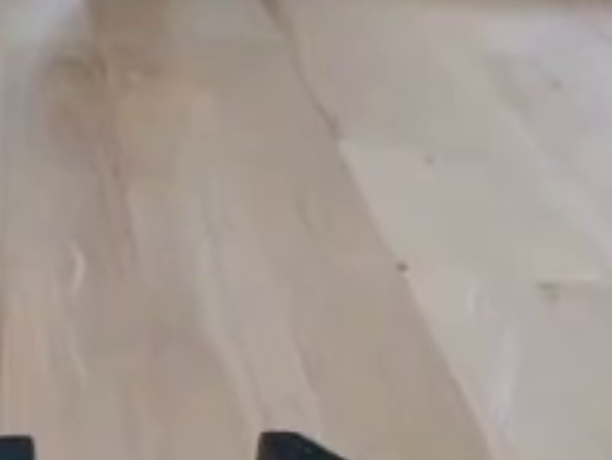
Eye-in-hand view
Tell me the distance from the viewpoint to the surface at (355, 439).
[a] 29.1 centimetres
[b] 18.3 centimetres
Answer: a
please estimate depth for the surface at (240, 135)
[a] 183.8 centimetres
[b] 88.5 centimetres
[c] 381.6 centimetres
[d] 42.6 centimetres
Answer: d
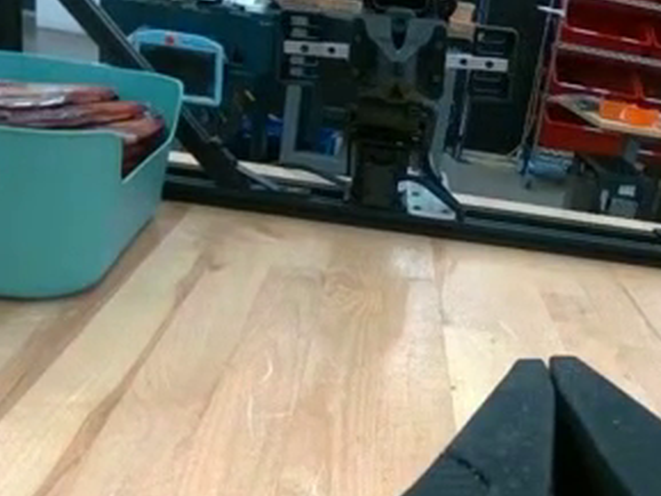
Tell me the distance from the viewpoint to the bags seen at (26, 104).
[a] 26.1 centimetres
[b] 53.6 centimetres
Answer: b
please estimate depth for the surface at (92, 115)
[a] 56.5 centimetres
[b] 195.3 centimetres
[c] 105.1 centimetres
Answer: a
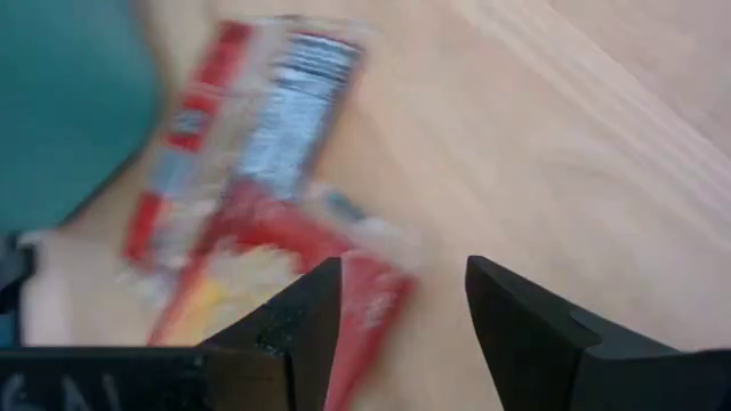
Tell me the distance from the viewpoint to the surface at (612, 120).
[a] 13.5 centimetres
[b] 28.5 centimetres
[c] 6.4 centimetres
Answer: a
please estimate depth for the surface at (420, 158)
[a] 16.4 centimetres
[b] 9.5 centimetres
Answer: a
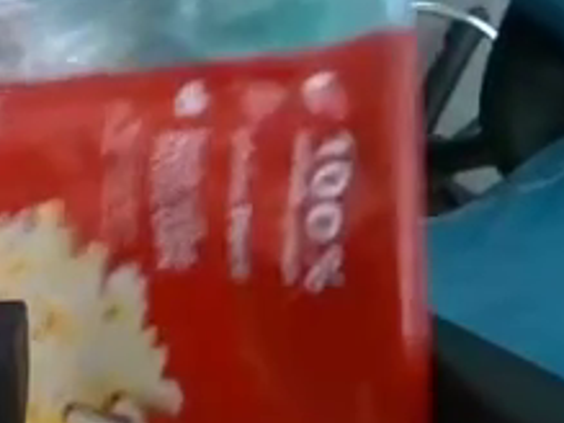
Tell me the distance from the viewpoint to the surface at (99, 370).
[a] 16.5 centimetres
[b] 10.2 centimetres
[c] 6.3 centimetres
Answer: b
please estimate depth for the surface at (333, 243)
[a] 8.8 centimetres
[b] 28.4 centimetres
[c] 15.8 centimetres
[d] 4.9 centimetres
Answer: a
